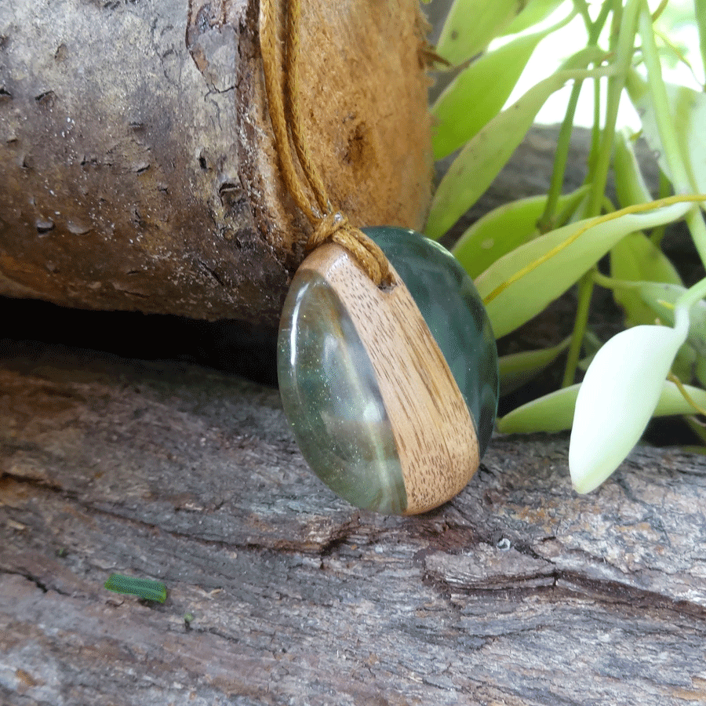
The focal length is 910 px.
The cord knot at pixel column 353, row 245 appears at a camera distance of 4.6 inches.
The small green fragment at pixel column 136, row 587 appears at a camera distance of 5.0 inches.
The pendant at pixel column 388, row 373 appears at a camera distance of 4.5 inches.
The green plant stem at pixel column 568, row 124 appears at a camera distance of 6.4 inches.
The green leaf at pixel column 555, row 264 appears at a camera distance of 5.4 inches.
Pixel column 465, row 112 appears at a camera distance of 6.5 inches.
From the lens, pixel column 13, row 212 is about 5.2 inches away.
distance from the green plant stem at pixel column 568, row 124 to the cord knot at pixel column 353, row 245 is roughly 2.6 inches
